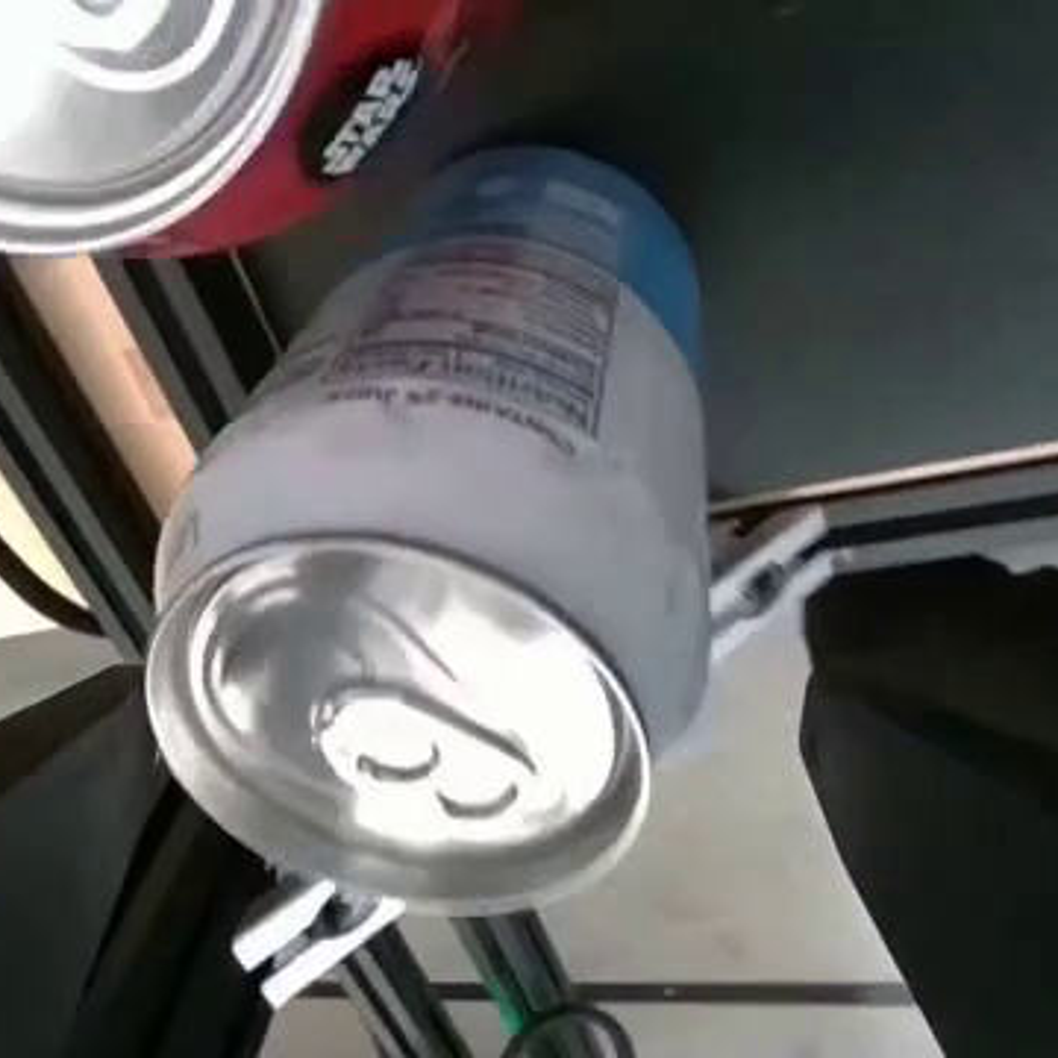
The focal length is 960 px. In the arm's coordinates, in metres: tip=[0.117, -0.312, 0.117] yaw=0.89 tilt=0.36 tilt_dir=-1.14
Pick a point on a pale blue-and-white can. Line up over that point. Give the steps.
Pale blue-and-white can: pixel (454, 559)
Where the gripper would land: (478, 704)
Error right in the picture ≈ -0.003 m
Error up in the picture ≈ 0.025 m
Picture right, in the arm's axes = (cos(yaw), sin(yaw)) = (cos(0.89), sin(0.89)) = (0.629, 0.777)
Picture up, in the arm's axes = (-sin(yaw), cos(yaw)) = (-0.777, 0.629)
Move = error right × picture right + error up × picture up = -0.003 × (0.629, 0.777) + 0.025 × (-0.777, 0.629) = (-0.021, 0.013) m
Goal = tip + move = (0.117, -0.312) + (-0.021, 0.013) = (0.096, -0.299) m
Length of the move = √((-0.021)² + 0.013²) = 0.025 m
Lined up to begin with (within 0.02 m)? 0.025 ≥ 0.02, so no
